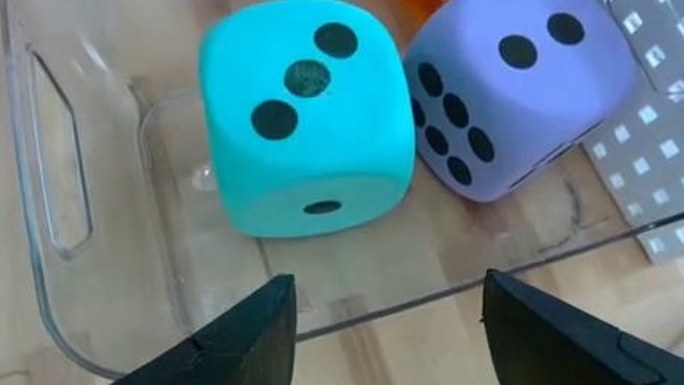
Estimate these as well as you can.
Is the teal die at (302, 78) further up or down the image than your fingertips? up
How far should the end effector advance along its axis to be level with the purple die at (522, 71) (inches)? 4.4 in
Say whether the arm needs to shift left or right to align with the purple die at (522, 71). right
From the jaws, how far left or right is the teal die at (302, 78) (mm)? left: 31 mm
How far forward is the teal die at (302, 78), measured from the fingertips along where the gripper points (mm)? 96 mm
